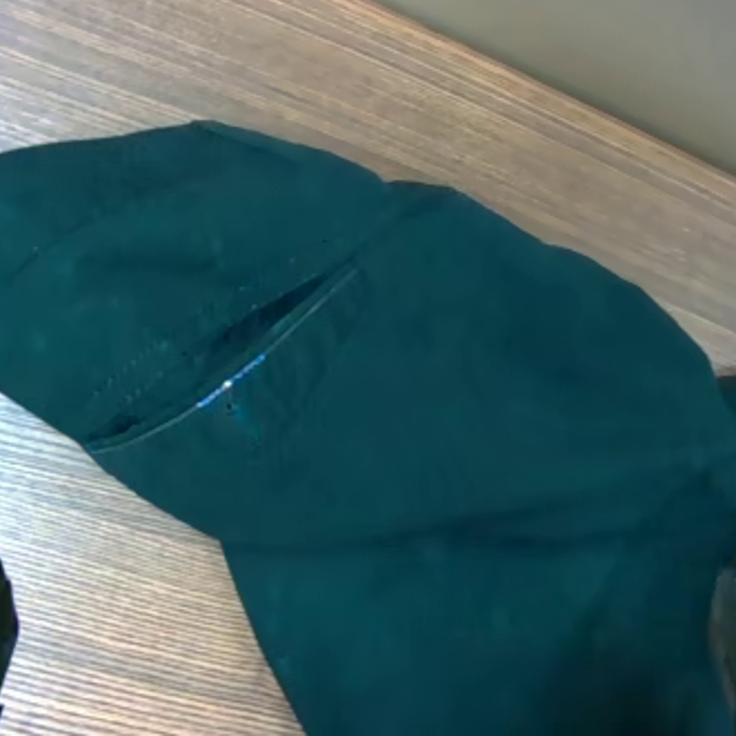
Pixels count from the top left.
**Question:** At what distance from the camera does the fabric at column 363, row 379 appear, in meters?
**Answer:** Around 0.242 m.

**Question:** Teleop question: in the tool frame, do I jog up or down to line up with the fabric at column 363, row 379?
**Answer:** Down.

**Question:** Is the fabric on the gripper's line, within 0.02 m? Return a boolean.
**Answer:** False

